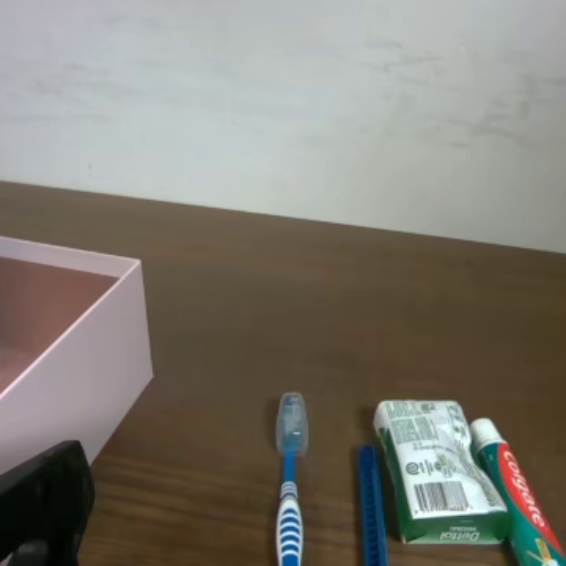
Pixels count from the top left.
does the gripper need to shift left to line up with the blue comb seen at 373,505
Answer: Nope.
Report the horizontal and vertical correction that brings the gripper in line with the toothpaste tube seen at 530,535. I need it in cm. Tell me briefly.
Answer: Jog 9.8 cm right and 15.1 cm down.
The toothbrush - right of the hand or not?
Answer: Nope.
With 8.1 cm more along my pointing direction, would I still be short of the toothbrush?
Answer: Yep.
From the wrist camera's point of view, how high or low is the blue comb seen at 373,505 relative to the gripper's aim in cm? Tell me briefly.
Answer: A correction of 15.2 cm down.
